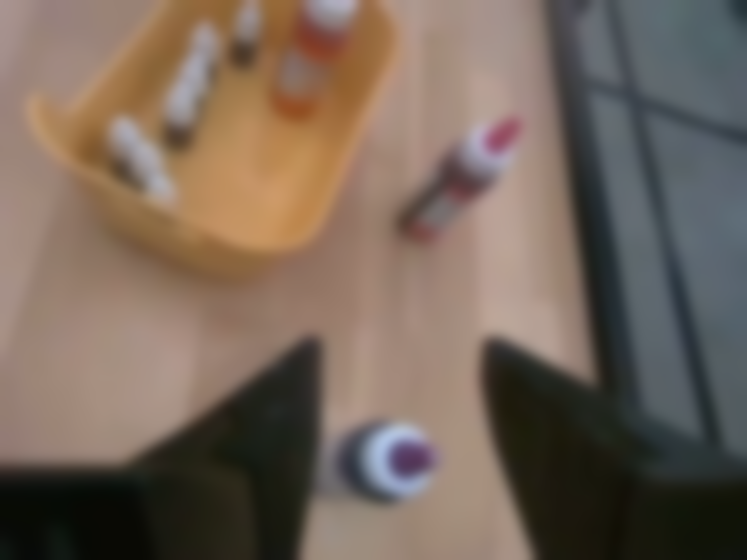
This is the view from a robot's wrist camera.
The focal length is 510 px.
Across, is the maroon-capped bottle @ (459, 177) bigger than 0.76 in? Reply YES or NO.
YES.

